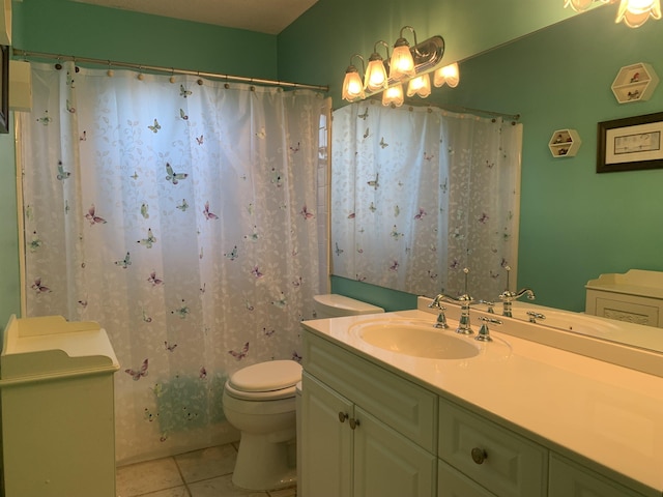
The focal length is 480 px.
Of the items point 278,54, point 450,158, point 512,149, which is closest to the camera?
point 512,149

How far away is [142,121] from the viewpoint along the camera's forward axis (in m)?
2.38

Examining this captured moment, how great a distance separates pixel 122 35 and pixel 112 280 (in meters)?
1.51

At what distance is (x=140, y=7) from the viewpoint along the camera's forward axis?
282 centimetres

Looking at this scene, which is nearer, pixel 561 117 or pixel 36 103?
pixel 561 117

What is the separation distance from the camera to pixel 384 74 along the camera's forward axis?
2127 millimetres

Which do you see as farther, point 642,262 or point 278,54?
point 278,54

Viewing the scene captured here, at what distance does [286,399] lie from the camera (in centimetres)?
222

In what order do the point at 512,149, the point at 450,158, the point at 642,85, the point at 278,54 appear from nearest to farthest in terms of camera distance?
the point at 642,85 < the point at 512,149 < the point at 450,158 < the point at 278,54

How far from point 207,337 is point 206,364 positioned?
0.50 feet

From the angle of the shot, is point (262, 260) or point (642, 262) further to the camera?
point (262, 260)

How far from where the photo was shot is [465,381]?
1155 millimetres

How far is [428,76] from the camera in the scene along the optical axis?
6.59ft

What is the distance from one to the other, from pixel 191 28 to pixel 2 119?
2.20 metres

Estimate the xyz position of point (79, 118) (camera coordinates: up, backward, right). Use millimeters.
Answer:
(614, -2262, -1191)

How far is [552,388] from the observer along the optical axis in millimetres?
1106

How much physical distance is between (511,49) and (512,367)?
1.07m

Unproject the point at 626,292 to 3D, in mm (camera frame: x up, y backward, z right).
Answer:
(-122, -1326, 816)

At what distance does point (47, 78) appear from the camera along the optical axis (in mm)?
2199

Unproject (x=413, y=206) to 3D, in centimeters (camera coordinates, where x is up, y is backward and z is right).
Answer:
(19, -217, 37)

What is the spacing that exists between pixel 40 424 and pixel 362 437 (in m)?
0.90

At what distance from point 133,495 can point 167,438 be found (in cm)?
37

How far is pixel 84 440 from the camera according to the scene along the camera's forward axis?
135 centimetres
